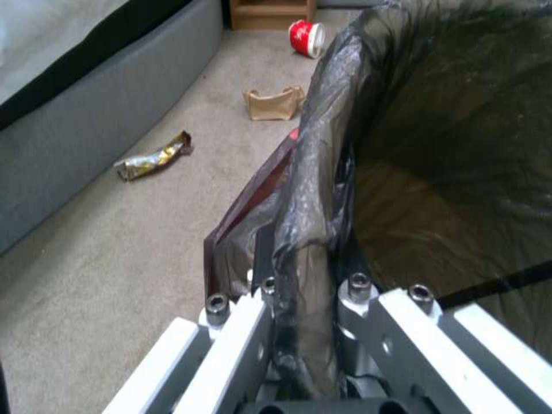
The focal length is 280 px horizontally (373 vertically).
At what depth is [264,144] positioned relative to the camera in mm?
773

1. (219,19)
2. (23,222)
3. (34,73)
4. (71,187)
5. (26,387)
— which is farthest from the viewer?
(219,19)

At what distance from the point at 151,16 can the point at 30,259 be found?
0.56 m

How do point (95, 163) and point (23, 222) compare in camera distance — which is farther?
point (95, 163)

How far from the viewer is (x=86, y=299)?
508 millimetres

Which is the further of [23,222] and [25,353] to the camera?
[23,222]

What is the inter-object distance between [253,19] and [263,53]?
0.905 ft

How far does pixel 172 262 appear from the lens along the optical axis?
552mm

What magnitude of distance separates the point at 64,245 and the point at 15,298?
0.338ft

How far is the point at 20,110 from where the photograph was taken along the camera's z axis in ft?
1.73

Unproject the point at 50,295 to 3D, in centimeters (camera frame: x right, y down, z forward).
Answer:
(-41.7, 12.0, 51.4)

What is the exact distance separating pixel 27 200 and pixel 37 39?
0.806 feet

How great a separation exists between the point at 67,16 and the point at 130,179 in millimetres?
281

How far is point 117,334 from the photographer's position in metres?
0.47

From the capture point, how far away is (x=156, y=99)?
0.83 metres

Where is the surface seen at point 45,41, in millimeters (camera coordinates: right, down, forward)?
(-434, -238, 523)

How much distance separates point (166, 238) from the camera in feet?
1.93

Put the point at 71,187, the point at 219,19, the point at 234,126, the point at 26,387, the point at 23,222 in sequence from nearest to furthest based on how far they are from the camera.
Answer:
1. the point at 26,387
2. the point at 23,222
3. the point at 71,187
4. the point at 234,126
5. the point at 219,19

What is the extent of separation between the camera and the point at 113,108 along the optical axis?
27.83 inches

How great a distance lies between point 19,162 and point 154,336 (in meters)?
0.39

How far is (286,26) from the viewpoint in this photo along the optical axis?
1324mm

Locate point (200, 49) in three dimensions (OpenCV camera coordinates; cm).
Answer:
(-27.2, -43.7, 101.5)

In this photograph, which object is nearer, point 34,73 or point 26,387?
point 26,387
